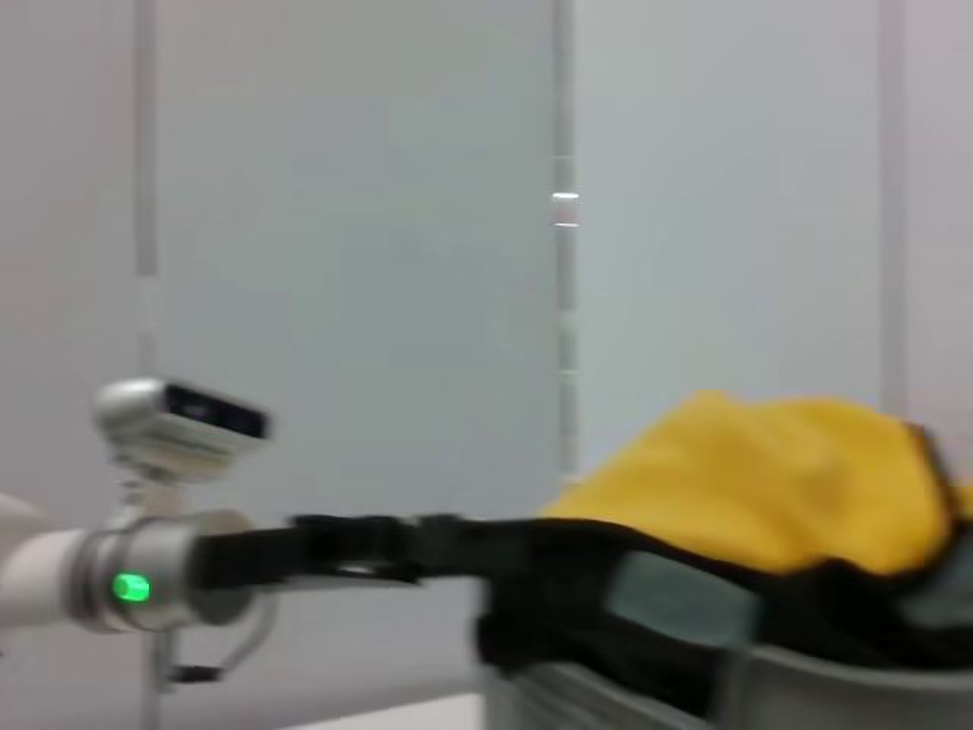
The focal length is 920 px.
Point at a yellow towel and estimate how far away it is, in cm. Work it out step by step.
Location: (776, 487)
Edges: (594, 473), (942, 495)
Apparent span = sqrt((942 - 594)^2 + (495 - 473)^2) = 349 px
True span ≈ 18.1 cm
Distance = focal length * true span / apparent span = 920 * 18.1 / 349 = 47.7 cm
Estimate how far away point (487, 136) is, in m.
0.89
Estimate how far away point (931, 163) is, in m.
0.58
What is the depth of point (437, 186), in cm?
87.2
